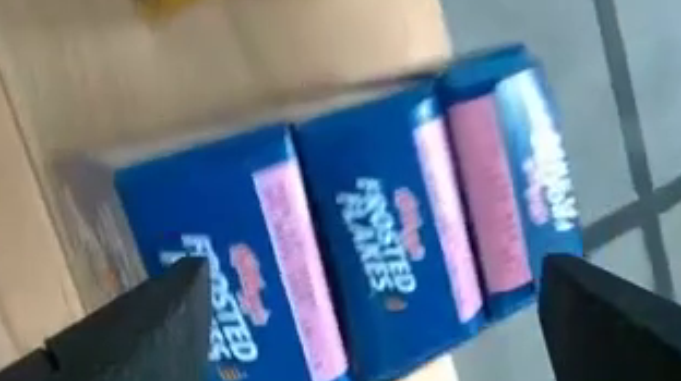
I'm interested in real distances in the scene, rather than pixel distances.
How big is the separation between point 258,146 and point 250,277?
0.100ft

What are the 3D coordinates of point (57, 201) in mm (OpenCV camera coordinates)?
(-104, 4, 256)

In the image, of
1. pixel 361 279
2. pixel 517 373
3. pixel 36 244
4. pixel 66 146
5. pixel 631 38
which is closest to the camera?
pixel 361 279

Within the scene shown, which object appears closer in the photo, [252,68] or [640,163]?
[252,68]

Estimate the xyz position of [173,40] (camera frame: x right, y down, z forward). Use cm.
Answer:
(-6.5, -5.9, 27.3)

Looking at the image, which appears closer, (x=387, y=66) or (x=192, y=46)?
(x=192, y=46)

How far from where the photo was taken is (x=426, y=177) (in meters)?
0.185

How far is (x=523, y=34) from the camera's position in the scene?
66.38 inches

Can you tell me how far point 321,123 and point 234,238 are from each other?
3.5 cm

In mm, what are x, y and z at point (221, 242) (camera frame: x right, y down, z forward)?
(-27, 12, 161)

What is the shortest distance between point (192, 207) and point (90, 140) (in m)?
0.121

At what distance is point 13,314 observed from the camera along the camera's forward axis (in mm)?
387

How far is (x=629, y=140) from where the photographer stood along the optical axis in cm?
189.5

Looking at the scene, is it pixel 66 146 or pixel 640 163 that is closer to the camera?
pixel 66 146

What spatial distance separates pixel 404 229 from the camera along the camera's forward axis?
0.598ft

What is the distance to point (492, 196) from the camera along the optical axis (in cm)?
19.4

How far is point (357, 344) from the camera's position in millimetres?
181

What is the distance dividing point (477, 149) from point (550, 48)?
5.426ft

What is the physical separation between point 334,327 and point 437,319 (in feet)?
0.098

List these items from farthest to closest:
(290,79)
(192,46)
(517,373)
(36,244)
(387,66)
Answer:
(517,373)
(36,244)
(387,66)
(290,79)
(192,46)

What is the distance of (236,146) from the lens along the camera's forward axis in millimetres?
164

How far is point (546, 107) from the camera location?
0.665 ft

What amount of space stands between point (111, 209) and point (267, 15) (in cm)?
15.0
